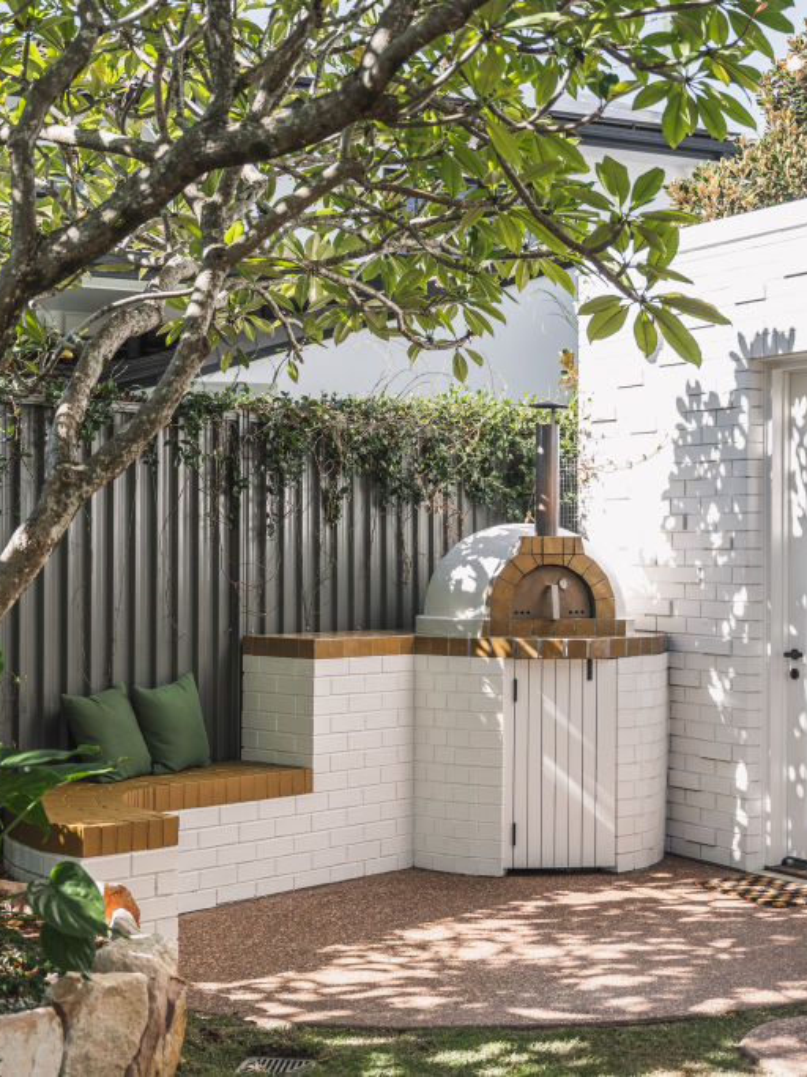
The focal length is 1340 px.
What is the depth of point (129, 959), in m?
3.795
